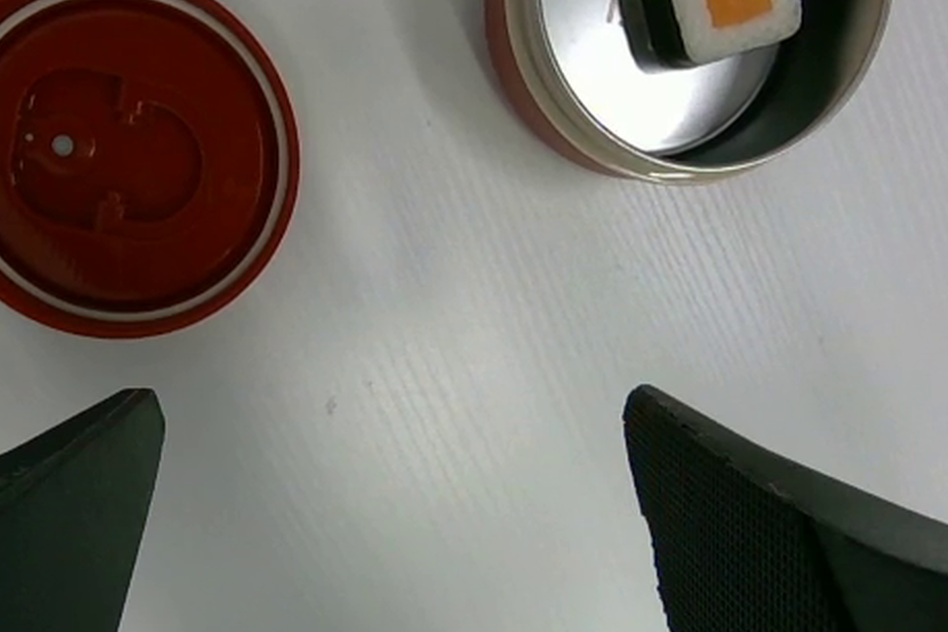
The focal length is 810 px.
If this photo were cut into a left photo and a right photo, which one, left or right, would the red lid mostly be missing from?
Right.
Should an alarm that triggers when the red lid is right of the gripper in the camera view stay silent?
Yes.
